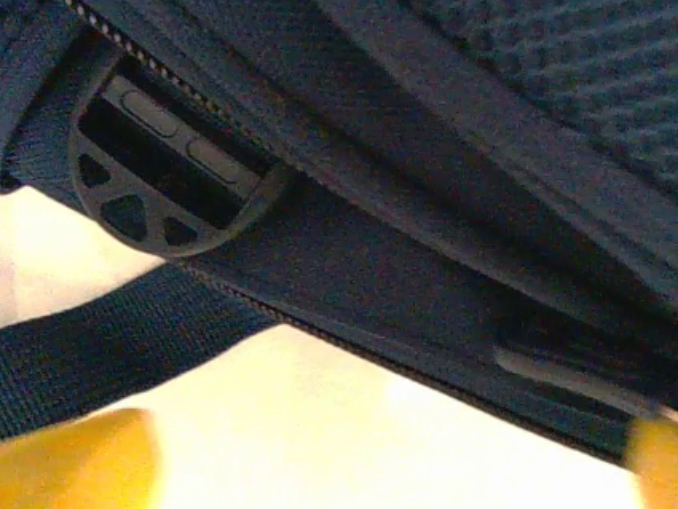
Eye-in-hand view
farther from camera: the surface at x=7, y=473 or the surface at x=401, y=449?
[a] the surface at x=401, y=449
[b] the surface at x=7, y=473
[a]
Is the surface at x=670, y=225 nearer to the point the photo was taken from than the surface at x=72, y=383?
[a] Yes
[b] No
[a]
Tell me if the surface at x=94, y=268 is nearer to the camera than 20 cm.
[a] Yes
[b] No
[a]
